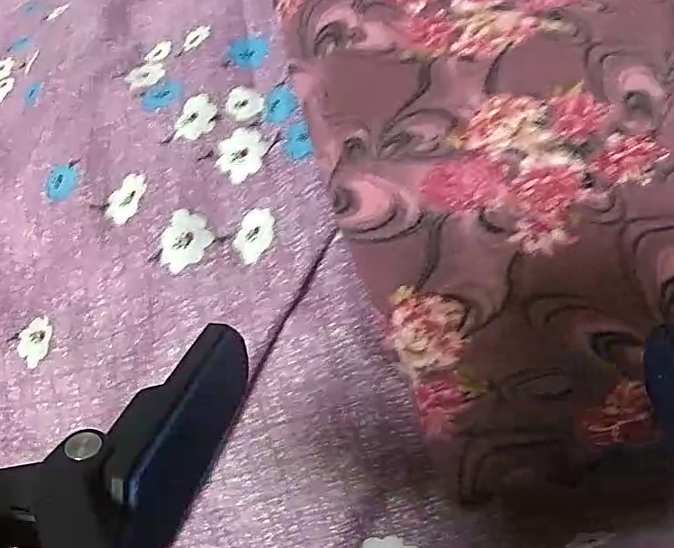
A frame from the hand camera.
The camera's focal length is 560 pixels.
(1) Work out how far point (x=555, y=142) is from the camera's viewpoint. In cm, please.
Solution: 15.2 cm
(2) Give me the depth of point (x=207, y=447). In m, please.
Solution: 0.096 m
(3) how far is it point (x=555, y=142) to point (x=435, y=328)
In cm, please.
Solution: 6.6 cm
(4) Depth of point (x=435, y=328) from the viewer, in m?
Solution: 0.145 m
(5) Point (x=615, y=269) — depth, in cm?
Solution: 13.6 cm
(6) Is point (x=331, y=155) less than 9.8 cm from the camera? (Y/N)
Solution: N
